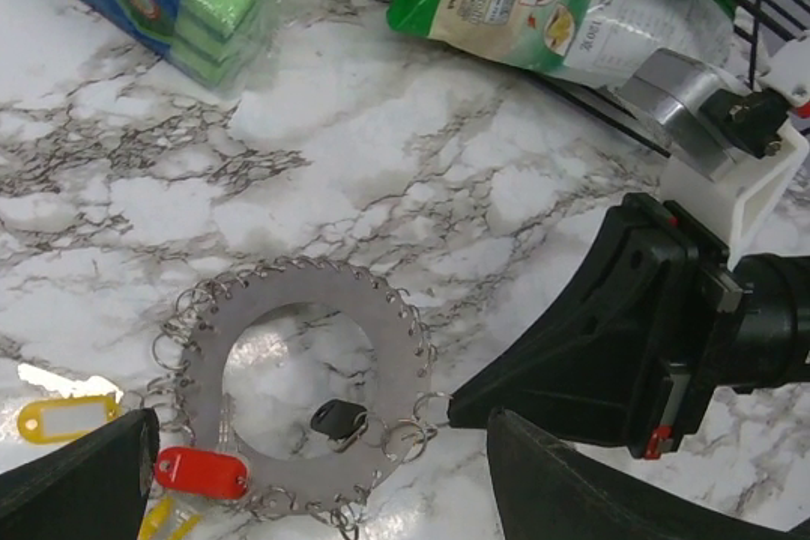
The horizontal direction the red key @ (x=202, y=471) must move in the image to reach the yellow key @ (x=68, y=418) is left.
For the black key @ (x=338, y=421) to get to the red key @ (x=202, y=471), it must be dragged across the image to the left.
